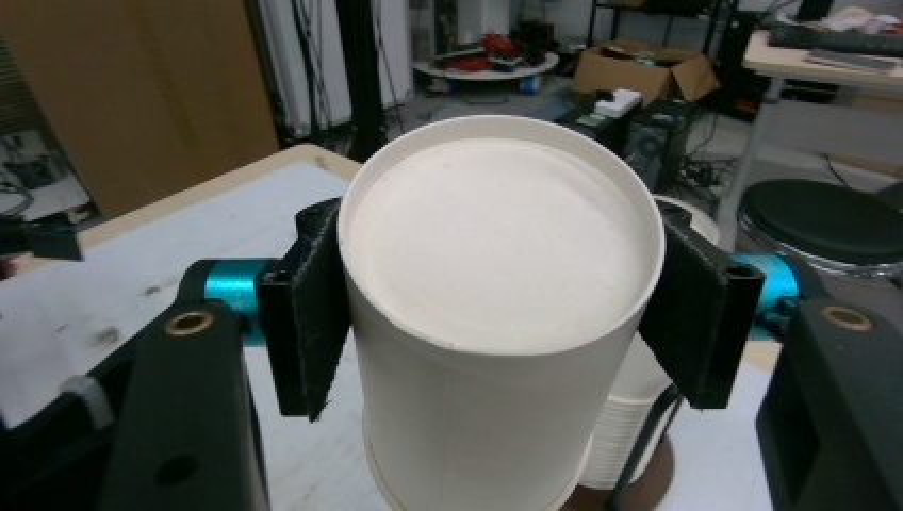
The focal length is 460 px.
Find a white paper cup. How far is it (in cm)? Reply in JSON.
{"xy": [503, 237], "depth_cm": 8.9}
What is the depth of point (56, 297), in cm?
47.2
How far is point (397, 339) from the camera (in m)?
0.077
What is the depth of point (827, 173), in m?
1.925
